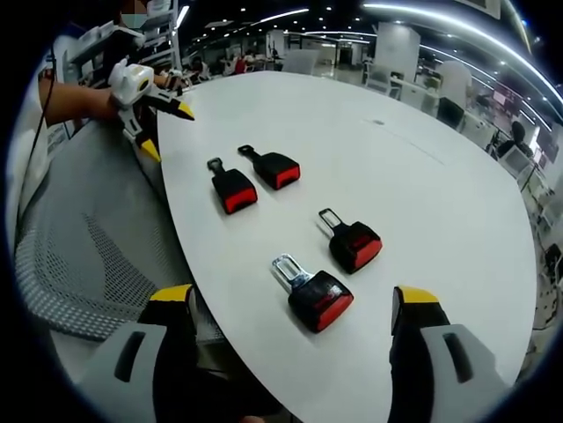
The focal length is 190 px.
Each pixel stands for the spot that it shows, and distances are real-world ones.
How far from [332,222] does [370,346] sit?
6.77 inches

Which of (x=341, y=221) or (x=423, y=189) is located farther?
(x=423, y=189)

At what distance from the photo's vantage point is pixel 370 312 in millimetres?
170

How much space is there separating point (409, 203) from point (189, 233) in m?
0.375

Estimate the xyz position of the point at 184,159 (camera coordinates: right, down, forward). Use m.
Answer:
(-0.237, -0.122, 0.377)

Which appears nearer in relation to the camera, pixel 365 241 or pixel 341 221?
pixel 365 241

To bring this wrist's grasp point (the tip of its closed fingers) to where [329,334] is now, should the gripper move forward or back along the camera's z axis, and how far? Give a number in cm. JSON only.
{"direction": "forward", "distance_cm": 3.1}

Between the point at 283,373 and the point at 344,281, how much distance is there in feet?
0.402

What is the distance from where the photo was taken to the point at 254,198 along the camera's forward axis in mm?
275

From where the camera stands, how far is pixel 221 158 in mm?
379

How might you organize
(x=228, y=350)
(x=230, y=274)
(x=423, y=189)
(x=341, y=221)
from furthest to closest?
(x=423, y=189)
(x=341, y=221)
(x=230, y=274)
(x=228, y=350)

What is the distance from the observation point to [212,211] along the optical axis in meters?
0.271

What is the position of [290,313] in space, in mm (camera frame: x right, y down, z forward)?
(5, 104, 174)

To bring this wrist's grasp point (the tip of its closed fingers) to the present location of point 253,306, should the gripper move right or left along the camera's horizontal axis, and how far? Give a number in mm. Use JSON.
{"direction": "left", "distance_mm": 39}

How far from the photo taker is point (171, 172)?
1.132 feet

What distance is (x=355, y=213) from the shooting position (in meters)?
0.274

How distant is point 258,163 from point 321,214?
0.465 ft

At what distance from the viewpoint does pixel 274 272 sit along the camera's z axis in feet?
0.679

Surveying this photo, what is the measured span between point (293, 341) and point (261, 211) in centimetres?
18.2

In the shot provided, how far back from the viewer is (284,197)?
0.294m

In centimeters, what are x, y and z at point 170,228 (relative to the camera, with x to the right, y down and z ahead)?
(-18.2, 2.6, 25.3)

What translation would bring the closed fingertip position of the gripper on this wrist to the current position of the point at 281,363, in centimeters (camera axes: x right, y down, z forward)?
(-0.9, 8.3, 1.1)

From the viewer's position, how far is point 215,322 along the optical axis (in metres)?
0.164

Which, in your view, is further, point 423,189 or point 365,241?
point 423,189

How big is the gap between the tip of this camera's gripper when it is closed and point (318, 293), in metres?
0.050

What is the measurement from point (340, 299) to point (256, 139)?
15.99 inches

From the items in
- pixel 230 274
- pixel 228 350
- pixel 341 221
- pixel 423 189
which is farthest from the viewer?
pixel 423 189
